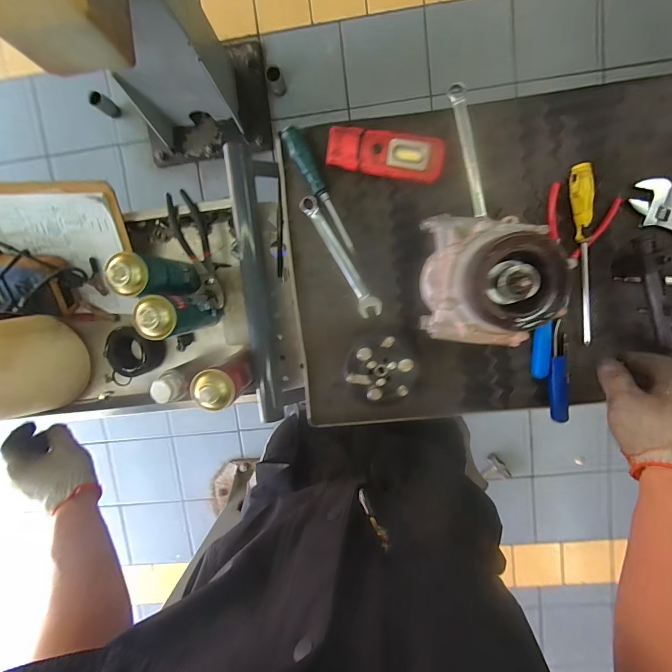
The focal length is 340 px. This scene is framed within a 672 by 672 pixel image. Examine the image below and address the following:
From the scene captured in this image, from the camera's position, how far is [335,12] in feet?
3.91

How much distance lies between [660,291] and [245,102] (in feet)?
4.39

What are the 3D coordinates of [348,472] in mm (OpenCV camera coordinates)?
(17, 186, 459)

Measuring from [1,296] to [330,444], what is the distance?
0.58m

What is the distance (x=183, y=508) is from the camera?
1.47 m

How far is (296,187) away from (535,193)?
34.8cm

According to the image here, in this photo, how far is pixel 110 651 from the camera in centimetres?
19.1

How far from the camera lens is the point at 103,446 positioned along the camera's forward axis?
54.65 inches

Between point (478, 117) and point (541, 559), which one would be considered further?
point (541, 559)

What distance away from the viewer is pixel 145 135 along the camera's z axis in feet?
4.22

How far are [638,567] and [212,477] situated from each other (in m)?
1.43

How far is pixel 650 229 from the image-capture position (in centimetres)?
47.6

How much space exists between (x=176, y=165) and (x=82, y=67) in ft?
2.06

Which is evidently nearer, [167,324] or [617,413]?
[617,413]

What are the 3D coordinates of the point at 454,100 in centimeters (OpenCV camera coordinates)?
(16.6, -32.9, 47.0)

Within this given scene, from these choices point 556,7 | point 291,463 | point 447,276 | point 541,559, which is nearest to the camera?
point 447,276

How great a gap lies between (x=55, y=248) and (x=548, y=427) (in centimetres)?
164.7

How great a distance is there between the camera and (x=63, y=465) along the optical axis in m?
0.46

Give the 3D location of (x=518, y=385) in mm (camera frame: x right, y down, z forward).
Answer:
(284, 77, 523)

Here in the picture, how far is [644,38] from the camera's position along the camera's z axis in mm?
1167

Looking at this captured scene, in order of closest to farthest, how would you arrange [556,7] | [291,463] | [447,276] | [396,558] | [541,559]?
[396,558] → [447,276] → [291,463] → [556,7] → [541,559]

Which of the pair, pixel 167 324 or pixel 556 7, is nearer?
pixel 167 324

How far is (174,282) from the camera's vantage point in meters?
0.54
